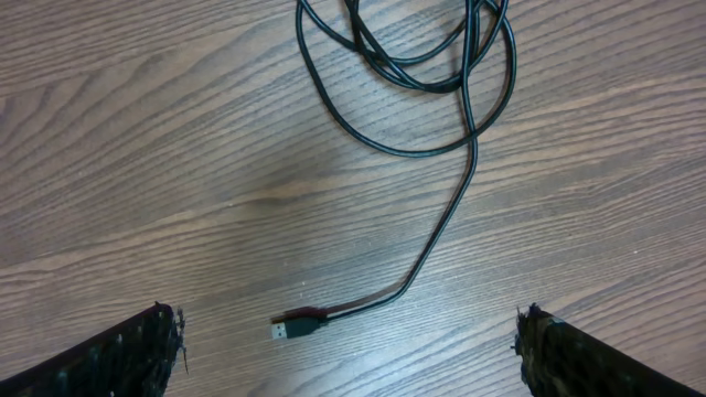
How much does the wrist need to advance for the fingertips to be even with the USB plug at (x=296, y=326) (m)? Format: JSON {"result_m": 0.151}
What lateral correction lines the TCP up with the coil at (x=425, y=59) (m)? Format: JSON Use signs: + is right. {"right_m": 0.054}
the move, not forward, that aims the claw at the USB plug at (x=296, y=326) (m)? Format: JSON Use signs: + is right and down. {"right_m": -0.048, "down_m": 0.156}
